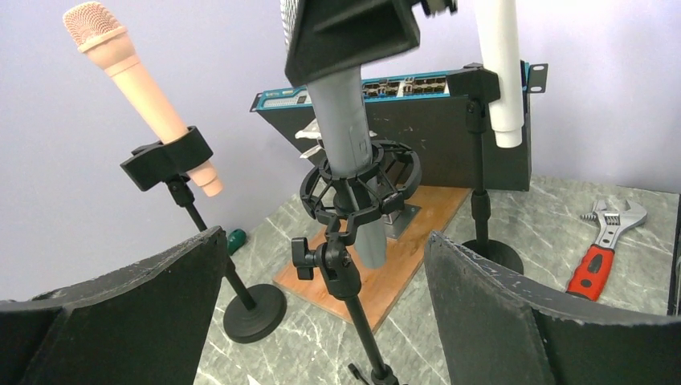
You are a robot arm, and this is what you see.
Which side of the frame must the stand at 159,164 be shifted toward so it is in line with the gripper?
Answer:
Right.
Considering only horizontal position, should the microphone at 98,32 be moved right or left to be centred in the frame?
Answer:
Right.
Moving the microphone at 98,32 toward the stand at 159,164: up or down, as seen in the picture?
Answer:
Down.
